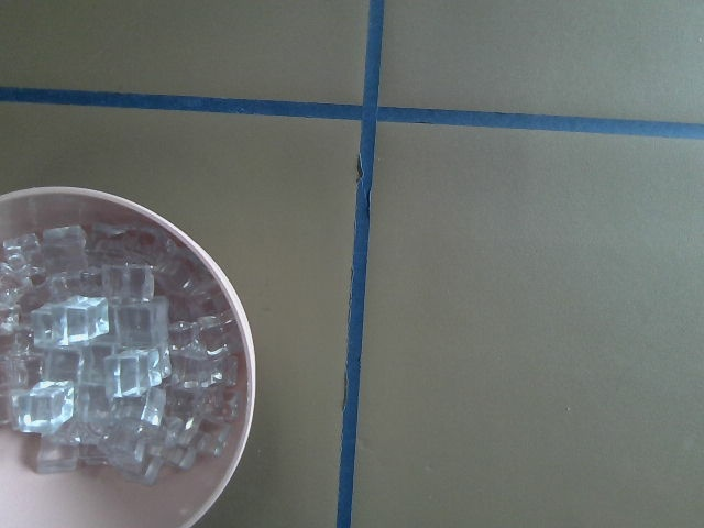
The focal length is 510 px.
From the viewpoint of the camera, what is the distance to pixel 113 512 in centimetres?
31.6

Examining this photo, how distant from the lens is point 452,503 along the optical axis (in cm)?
36.3

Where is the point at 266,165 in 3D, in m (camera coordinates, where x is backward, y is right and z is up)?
(-0.355, -0.060, 0.068)

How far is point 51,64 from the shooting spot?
35.5cm

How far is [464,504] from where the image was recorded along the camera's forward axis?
0.363 meters

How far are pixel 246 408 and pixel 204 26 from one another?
0.259 m

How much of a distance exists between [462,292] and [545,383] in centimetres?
8.7

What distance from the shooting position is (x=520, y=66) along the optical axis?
34.8 cm

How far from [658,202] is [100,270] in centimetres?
36.9

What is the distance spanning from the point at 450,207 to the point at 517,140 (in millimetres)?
65

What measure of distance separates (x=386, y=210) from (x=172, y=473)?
221 mm

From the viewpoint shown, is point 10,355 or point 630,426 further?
point 630,426

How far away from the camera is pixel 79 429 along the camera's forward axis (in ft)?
1.020

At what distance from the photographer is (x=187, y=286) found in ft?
1.019

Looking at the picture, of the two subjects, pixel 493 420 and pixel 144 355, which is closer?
pixel 144 355

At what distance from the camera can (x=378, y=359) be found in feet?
1.180

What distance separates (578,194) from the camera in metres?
0.351

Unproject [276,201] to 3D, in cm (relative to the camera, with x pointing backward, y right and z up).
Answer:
(-35.6, -5.4, 4.2)

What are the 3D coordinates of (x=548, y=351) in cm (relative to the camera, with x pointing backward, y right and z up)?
(-35.7, 13.7, -6.3)

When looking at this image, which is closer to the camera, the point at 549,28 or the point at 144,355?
the point at 144,355

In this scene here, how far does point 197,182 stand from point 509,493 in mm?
312
